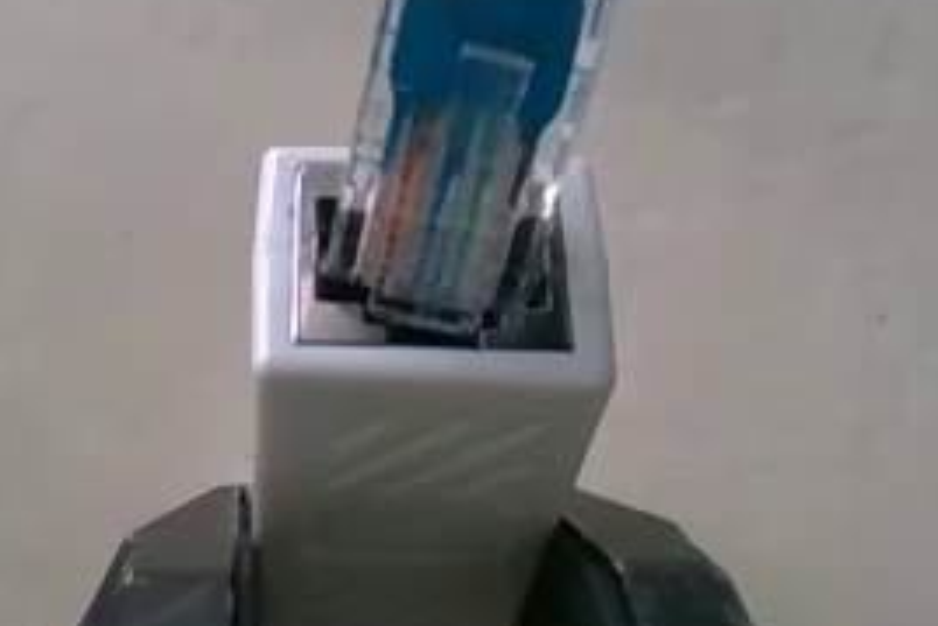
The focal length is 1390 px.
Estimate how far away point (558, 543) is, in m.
0.086
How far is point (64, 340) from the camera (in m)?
0.115
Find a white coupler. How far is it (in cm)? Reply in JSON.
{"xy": [428, 403], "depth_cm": 7.7}
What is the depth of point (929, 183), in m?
0.125
